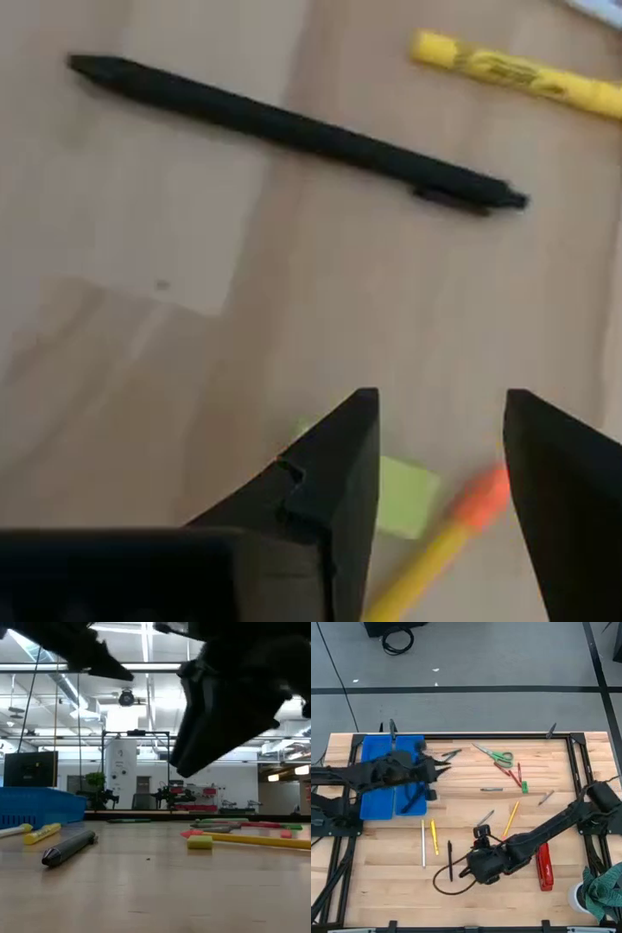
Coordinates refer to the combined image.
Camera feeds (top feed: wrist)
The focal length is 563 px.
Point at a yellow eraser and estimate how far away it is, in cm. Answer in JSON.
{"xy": [403, 498], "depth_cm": 16.7}
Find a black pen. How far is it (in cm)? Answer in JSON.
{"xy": [297, 133], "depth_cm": 16.8}
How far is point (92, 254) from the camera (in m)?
0.147
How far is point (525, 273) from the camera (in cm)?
20.3
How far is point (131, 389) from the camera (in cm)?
14.7
